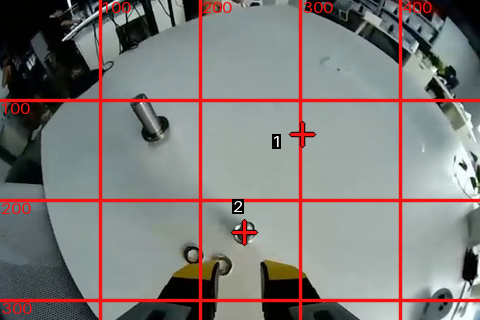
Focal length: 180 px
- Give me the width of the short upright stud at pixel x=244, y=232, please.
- In reality, the short upright stud at pixel x=244, y=232 is 0.020 meters wide.
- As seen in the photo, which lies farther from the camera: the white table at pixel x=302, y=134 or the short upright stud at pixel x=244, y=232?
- In terms of distance to the camera, between the white table at pixel x=302, y=134 and the short upright stud at pixel x=244, y=232 the larger belongs to the white table.
